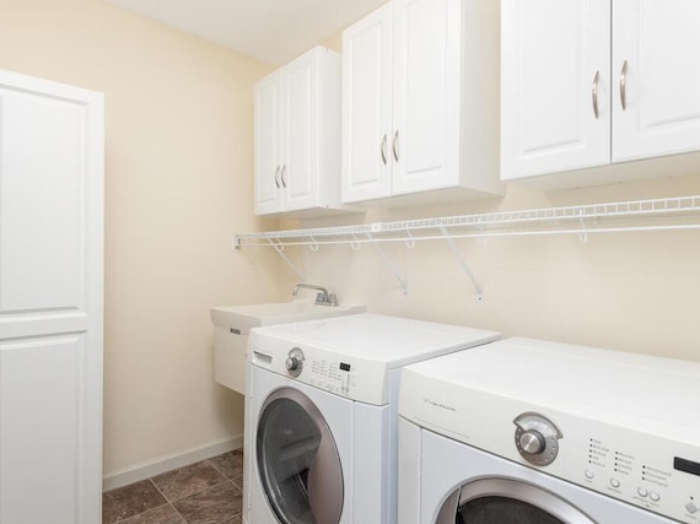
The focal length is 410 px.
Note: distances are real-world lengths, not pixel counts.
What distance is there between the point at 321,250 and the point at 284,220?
0.49 meters

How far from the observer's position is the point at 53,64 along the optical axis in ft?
6.84

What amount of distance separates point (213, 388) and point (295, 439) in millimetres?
1429

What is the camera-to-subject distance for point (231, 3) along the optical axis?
2.23 meters

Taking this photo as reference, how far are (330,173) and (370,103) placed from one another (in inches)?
17.0

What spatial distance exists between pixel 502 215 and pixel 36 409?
1.96 meters

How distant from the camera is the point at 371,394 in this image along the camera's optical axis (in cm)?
112

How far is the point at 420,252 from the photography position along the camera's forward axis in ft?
6.63

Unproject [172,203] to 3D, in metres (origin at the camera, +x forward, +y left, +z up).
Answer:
(2.48, 1.04, 0.35)

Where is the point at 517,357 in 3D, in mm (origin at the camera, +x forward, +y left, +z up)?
(1188, -497, -284)

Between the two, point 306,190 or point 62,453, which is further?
point 306,190

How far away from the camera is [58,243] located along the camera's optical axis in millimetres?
1700

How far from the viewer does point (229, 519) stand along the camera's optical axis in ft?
6.55

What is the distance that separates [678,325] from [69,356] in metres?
2.24

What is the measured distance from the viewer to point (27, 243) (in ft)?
5.38

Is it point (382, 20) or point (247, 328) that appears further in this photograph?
point (247, 328)

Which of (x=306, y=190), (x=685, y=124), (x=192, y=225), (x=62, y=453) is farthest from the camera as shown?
(x=192, y=225)

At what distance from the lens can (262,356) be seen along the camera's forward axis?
5.00ft

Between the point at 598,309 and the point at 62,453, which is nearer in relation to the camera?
the point at 598,309

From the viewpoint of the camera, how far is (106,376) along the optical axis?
2.23 meters

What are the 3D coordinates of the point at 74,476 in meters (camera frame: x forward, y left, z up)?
(1.72, 1.14, -0.89)

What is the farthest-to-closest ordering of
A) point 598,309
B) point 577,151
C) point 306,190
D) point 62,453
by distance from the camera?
point 306,190, point 62,453, point 598,309, point 577,151

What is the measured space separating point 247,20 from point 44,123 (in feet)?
4.08
